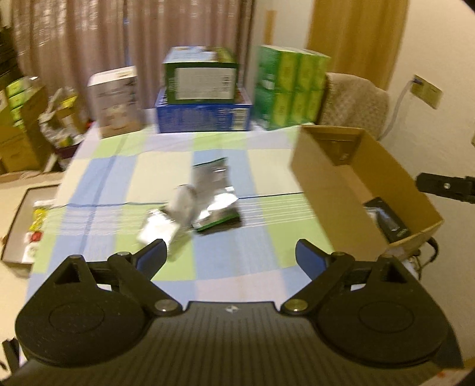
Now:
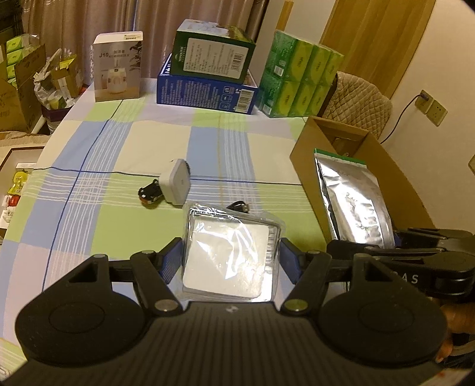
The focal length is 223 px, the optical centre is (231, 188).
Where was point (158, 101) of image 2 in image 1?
[159, 131]
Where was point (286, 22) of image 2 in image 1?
[273, 30]
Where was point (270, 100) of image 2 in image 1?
[265, 114]
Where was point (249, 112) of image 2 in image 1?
[247, 128]
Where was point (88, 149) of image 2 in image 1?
[100, 184]
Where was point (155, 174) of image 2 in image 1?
[164, 201]
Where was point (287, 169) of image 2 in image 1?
[287, 179]
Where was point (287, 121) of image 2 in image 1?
[283, 132]
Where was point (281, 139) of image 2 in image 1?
[279, 150]
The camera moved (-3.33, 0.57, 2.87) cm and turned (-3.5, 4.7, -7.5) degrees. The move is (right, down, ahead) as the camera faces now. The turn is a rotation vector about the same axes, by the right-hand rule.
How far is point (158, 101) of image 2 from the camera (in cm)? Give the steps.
In image 1: (159, 131)
Lens distortion: too large to triangulate
Depth ≈ 56.5 cm
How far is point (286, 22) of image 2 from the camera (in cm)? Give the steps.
In image 1: (273, 30)
Lens distortion: too large to triangulate
Depth ≈ 83.6 cm
